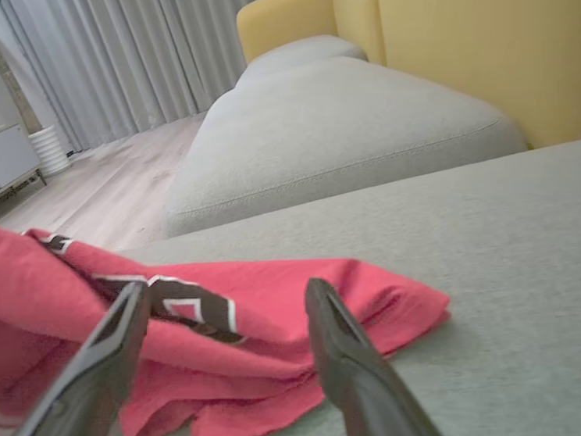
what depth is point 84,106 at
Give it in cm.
348.1 cm
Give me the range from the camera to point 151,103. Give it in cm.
351.6 cm
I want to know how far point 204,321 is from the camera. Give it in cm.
18.4 cm
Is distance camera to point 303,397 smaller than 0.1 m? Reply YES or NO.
NO
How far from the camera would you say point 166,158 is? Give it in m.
2.376 m
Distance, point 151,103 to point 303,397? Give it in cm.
376.1 cm
